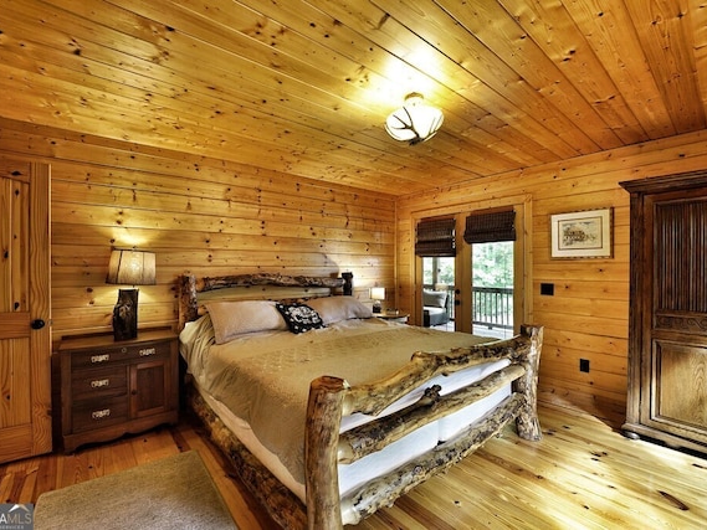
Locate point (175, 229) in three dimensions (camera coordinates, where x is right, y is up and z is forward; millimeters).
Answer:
(-1695, 343, 3256)

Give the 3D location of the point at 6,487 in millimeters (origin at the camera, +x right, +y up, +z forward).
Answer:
(-2110, -1354, 2072)

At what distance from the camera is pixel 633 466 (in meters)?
2.34

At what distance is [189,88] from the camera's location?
6.82 feet

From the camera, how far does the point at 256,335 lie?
2.88 m

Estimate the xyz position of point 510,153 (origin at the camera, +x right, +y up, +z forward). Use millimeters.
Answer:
(1486, 1062, 3263)

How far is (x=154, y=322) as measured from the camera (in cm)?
314

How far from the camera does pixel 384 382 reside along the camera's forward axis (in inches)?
61.9

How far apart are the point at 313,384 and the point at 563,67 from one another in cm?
209

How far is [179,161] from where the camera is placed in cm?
328

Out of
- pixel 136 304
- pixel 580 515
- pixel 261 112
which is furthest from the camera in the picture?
pixel 136 304

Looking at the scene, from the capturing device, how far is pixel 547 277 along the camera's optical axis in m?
3.57

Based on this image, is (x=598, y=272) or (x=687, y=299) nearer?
(x=687, y=299)

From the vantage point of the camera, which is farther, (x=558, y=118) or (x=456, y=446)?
(x=558, y=118)

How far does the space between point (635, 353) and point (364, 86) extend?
112 inches

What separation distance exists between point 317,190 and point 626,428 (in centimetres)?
375

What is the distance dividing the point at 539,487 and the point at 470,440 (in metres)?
0.49

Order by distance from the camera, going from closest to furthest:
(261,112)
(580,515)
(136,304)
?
(580,515) < (261,112) < (136,304)

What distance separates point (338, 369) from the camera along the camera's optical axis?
6.50 feet

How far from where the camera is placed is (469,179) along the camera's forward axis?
4.17 metres

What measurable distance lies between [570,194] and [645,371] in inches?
67.0

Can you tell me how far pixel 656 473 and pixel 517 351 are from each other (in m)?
1.11

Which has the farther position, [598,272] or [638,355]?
[598,272]
